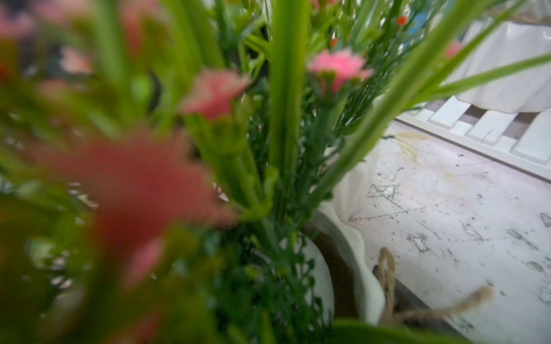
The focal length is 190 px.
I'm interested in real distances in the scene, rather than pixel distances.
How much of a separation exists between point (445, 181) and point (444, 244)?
0.057m

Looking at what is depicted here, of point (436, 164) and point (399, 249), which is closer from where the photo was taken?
point (399, 249)

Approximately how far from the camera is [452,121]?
18.6 cm

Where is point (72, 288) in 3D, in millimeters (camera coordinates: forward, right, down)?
(38, -40, 22)

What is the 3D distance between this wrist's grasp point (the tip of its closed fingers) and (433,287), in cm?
11.0

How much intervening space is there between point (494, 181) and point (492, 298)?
9.2 cm

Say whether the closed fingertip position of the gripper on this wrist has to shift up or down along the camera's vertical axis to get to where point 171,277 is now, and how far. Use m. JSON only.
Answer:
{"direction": "up", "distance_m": 0.027}

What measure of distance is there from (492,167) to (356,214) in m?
0.126

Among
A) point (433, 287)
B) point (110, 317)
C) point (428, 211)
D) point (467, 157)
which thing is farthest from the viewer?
point (467, 157)

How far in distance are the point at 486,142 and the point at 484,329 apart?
137 millimetres

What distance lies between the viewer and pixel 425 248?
0.456 feet

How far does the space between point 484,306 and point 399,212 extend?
65 millimetres

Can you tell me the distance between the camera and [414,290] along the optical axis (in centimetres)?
12.5

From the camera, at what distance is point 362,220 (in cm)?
16.0

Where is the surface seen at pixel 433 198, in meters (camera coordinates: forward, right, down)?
(0.161, 0.134, 0.023)

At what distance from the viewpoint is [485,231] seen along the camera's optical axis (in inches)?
5.48

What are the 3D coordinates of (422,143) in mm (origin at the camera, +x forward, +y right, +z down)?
(198, 154, -24)

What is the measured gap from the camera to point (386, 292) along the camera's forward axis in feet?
0.253

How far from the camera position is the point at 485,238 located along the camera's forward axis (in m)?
0.137

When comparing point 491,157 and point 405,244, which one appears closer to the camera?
point 405,244

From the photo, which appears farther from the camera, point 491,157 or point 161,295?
point 491,157

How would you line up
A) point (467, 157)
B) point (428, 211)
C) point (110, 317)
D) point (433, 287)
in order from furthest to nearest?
point (467, 157) → point (428, 211) → point (433, 287) → point (110, 317)

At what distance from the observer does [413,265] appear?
0.134 m

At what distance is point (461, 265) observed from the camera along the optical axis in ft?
0.426

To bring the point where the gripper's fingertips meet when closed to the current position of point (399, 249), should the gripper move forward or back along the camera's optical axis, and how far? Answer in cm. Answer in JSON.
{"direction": "forward", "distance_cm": 4.6}

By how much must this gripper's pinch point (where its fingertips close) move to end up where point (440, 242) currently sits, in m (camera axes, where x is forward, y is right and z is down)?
(0.045, 0.121, 0.000)
